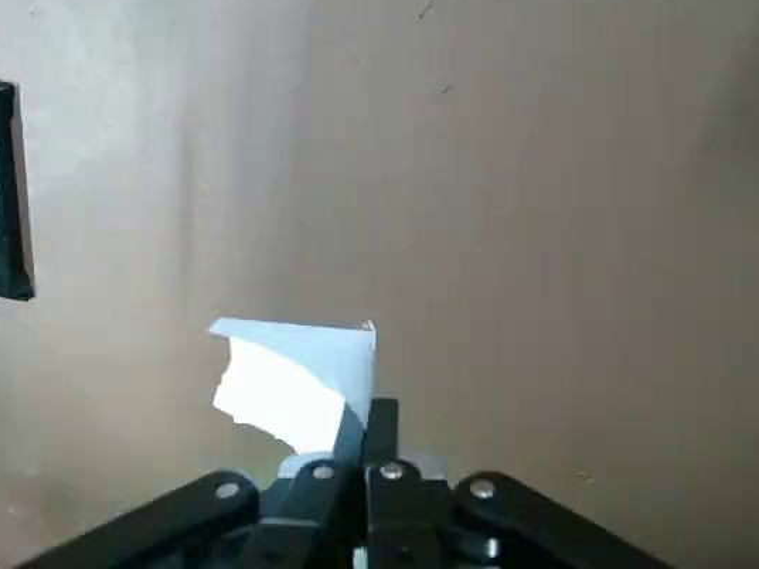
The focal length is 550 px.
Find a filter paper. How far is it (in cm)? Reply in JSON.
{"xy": [282, 385], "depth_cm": 16.2}
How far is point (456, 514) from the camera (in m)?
0.103
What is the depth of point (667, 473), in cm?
53.8
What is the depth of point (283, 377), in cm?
16.1
